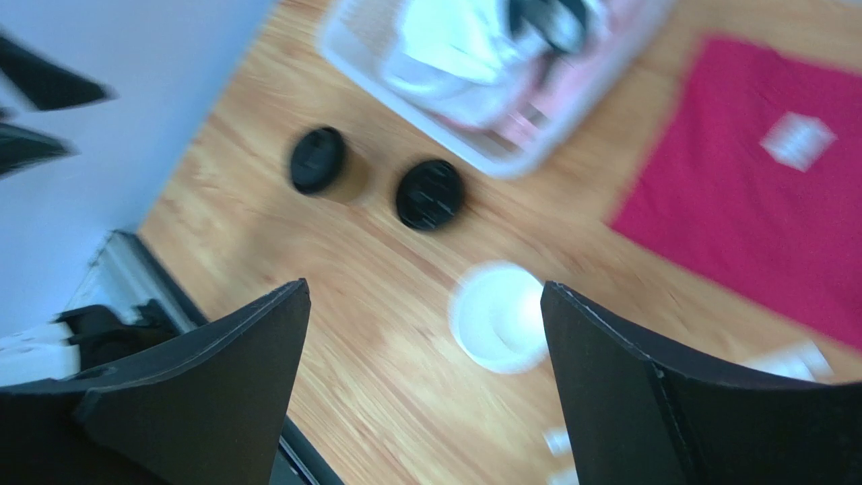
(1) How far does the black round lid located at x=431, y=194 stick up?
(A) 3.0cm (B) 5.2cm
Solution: A
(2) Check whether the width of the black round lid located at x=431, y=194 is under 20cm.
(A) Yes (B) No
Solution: A
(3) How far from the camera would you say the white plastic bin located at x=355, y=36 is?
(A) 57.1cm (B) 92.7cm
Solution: A
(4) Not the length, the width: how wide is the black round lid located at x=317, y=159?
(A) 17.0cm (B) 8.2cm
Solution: B
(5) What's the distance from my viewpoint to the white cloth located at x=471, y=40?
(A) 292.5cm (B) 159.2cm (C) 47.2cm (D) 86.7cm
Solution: C
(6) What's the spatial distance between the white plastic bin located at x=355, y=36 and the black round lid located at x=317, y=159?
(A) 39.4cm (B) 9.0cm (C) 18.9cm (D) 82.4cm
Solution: C
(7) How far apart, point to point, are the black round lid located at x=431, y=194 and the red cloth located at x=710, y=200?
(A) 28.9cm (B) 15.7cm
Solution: A
